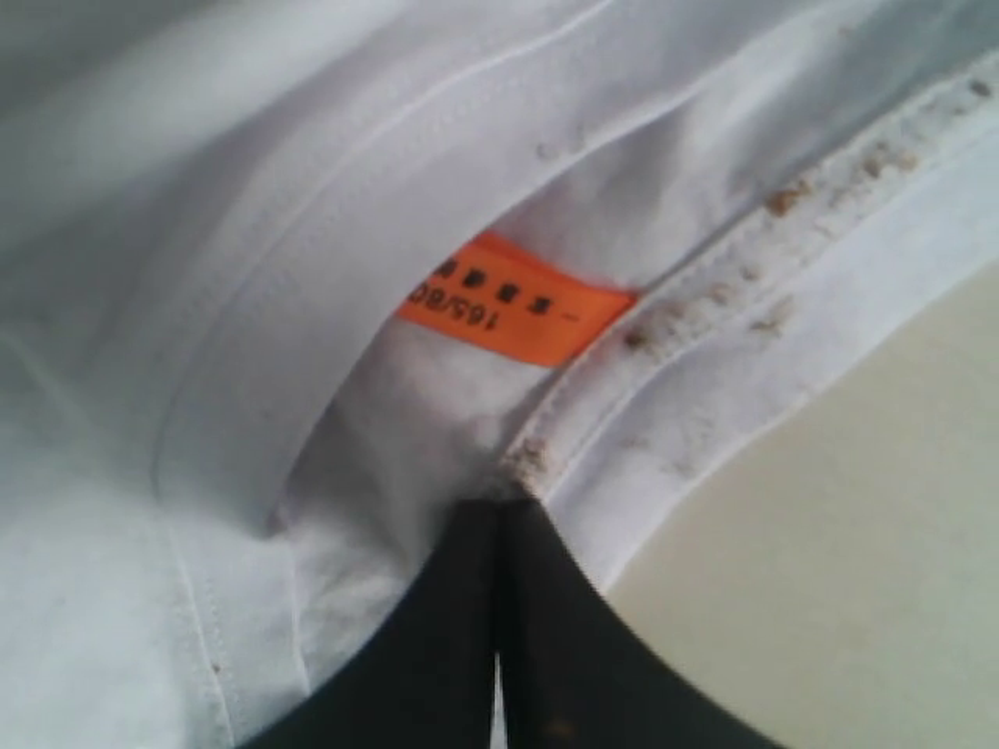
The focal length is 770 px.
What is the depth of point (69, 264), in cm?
9.9
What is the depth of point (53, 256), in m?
0.098
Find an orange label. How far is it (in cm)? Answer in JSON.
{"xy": [515, 305], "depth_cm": 10.6}
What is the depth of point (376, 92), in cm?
9.9
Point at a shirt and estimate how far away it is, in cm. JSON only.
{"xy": [718, 365], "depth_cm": 10.6}
